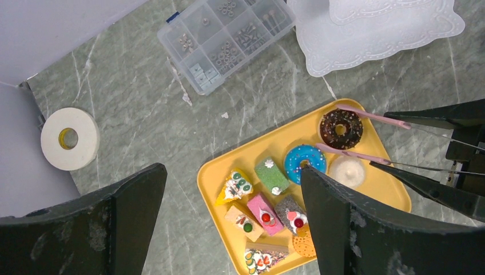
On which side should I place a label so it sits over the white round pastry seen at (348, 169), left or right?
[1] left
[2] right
2
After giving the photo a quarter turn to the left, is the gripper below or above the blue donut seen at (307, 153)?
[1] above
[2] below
2
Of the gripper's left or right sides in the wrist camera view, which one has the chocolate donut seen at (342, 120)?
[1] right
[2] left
1
